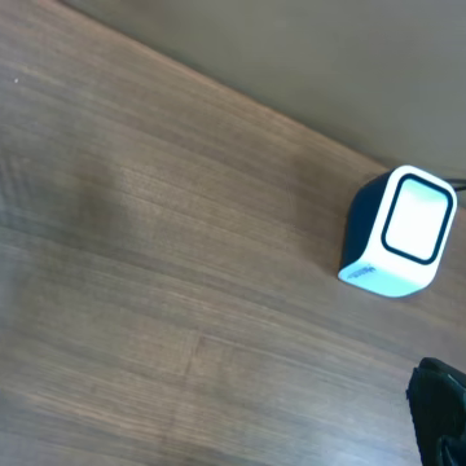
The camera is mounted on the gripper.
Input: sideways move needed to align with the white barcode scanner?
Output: 7.9 in to the right.
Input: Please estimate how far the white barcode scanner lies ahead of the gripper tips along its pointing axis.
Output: 12.8 in.
